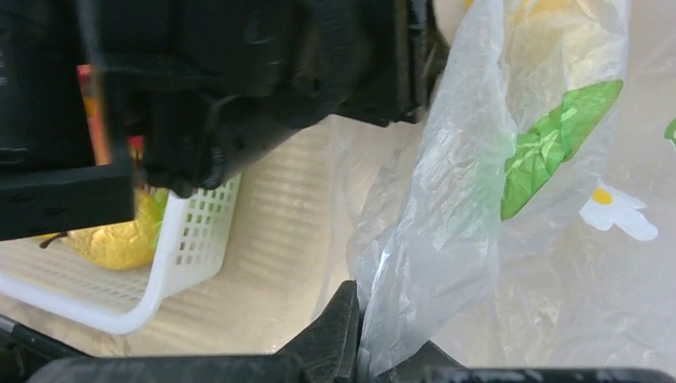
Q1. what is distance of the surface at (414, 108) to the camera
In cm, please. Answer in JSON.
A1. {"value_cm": 24.6}

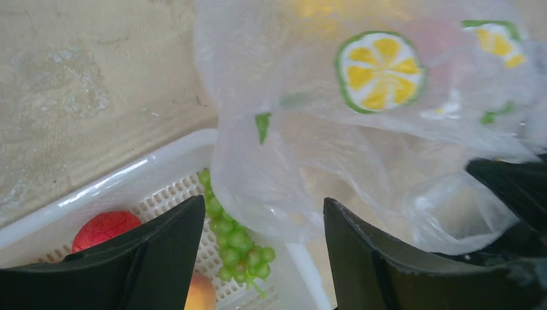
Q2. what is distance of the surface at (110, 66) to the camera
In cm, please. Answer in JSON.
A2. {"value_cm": 31.2}

